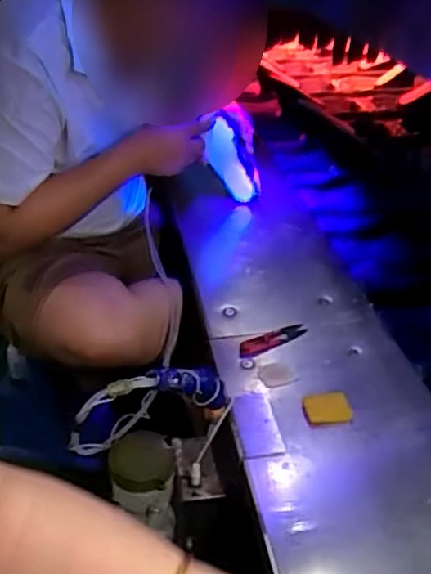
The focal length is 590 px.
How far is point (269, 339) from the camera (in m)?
0.78
